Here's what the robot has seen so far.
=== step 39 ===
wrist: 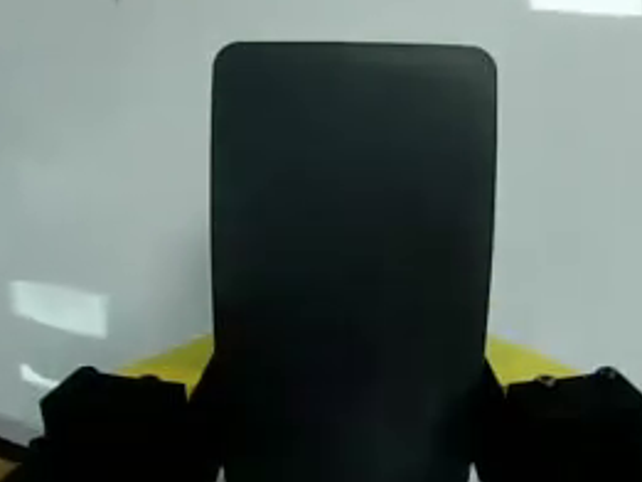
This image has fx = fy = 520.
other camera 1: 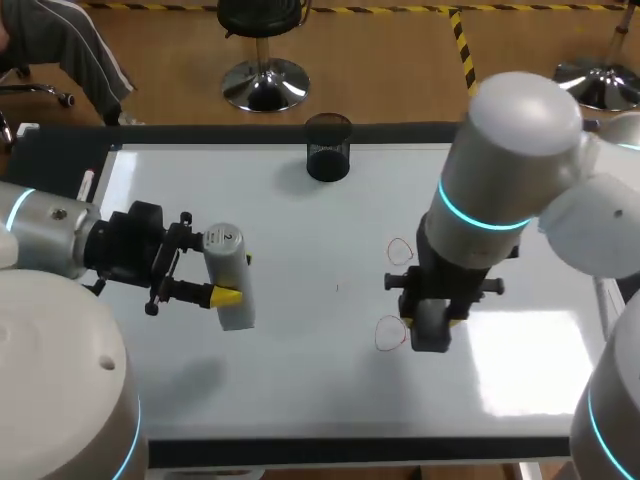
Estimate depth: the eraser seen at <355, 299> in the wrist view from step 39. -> 8.8 cm
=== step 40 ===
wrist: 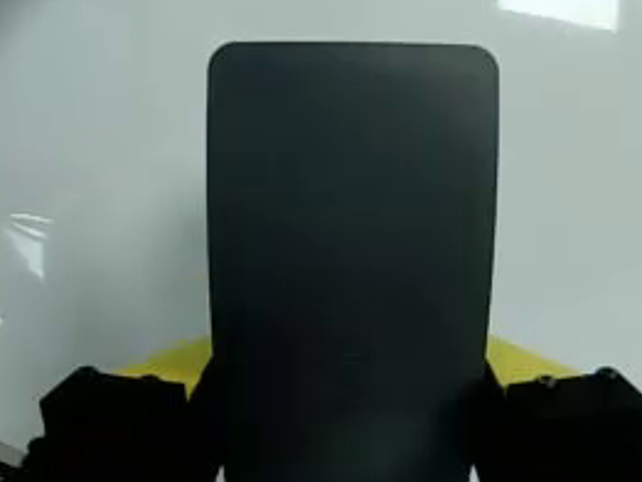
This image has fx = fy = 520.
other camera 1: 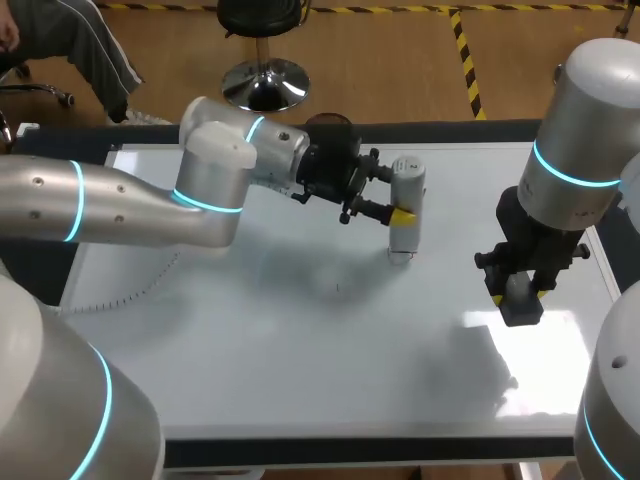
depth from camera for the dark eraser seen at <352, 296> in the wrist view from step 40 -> 9.0 cm
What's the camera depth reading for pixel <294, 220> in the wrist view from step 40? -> 8.8 cm
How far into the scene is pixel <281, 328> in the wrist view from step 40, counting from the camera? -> 9.2 cm
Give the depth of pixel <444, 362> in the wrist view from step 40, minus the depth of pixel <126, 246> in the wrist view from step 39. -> -13.1 cm
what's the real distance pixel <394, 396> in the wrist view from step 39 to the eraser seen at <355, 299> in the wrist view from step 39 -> 2.1 cm
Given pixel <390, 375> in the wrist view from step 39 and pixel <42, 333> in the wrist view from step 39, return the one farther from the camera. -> pixel <42, 333> in the wrist view from step 39
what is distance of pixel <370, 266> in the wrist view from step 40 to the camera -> 8.9 cm
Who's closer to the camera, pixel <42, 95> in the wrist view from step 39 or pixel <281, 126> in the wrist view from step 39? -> pixel <281, 126> in the wrist view from step 39
